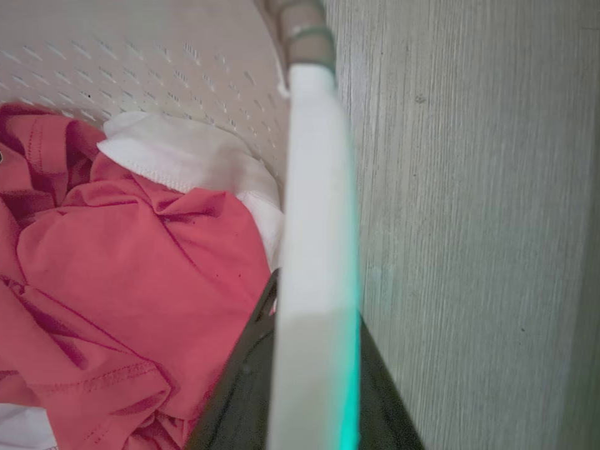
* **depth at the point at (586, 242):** 17.3 centimeters.
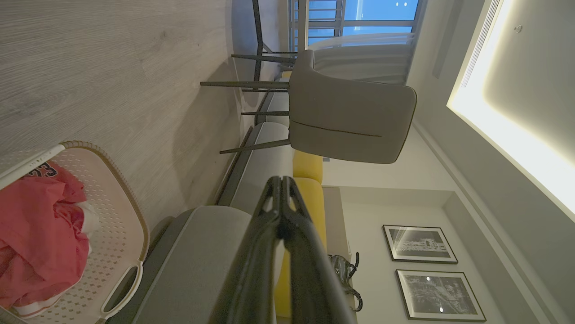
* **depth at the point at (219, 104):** 120.5 centimeters.
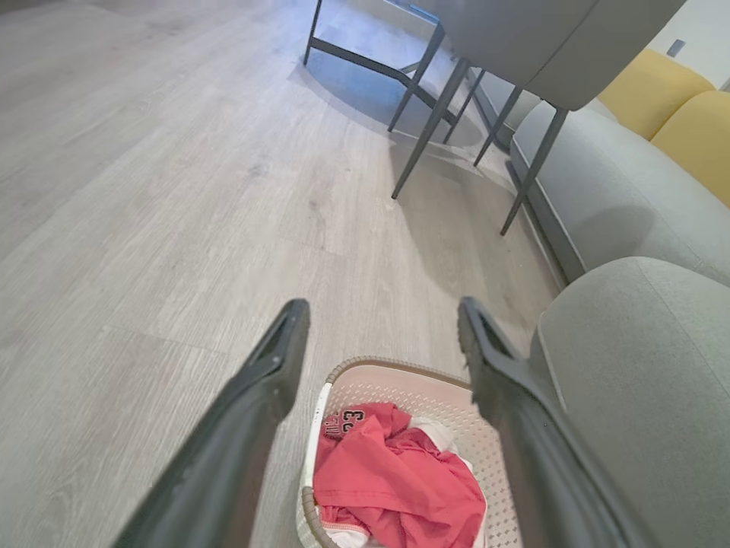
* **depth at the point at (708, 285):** 56.6 centimeters.
